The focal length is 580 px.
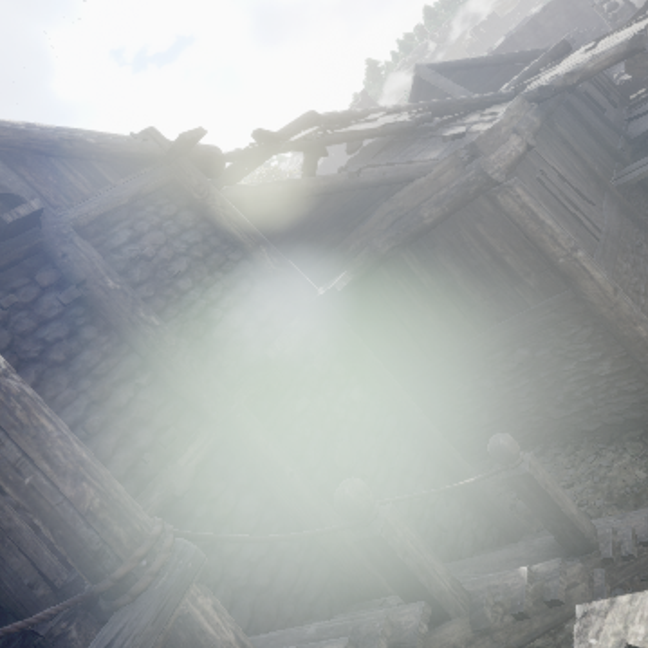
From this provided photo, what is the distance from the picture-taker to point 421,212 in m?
10.2

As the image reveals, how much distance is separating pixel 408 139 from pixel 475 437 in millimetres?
6029

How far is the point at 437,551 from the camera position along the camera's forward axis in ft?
26.4

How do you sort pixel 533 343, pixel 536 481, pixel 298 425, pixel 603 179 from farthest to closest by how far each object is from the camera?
1. pixel 603 179
2. pixel 533 343
3. pixel 298 425
4. pixel 536 481

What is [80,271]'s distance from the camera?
6.07m

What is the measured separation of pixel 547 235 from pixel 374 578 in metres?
5.69

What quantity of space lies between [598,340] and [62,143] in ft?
28.2

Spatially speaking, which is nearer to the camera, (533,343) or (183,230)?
(183,230)

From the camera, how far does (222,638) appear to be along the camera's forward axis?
129 inches

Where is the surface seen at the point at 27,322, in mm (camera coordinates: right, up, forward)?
(-2982, 33, 5613)

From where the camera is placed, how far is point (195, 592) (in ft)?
10.7

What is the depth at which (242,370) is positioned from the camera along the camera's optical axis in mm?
7057

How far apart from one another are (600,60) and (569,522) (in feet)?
33.7

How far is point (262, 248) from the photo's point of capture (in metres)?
8.07

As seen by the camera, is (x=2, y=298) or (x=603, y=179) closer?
(x=2, y=298)

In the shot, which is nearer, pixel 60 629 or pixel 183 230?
pixel 60 629

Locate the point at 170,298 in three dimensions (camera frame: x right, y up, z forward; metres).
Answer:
(-1.86, 0.33, 6.84)

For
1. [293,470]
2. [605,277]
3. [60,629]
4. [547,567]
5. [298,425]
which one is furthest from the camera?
[605,277]

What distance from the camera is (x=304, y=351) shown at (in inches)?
311

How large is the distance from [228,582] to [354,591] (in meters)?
1.56

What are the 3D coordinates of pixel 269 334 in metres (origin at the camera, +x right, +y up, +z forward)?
(-0.74, -0.10, 7.65)

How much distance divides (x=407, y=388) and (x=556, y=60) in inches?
381

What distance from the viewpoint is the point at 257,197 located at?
37.8ft
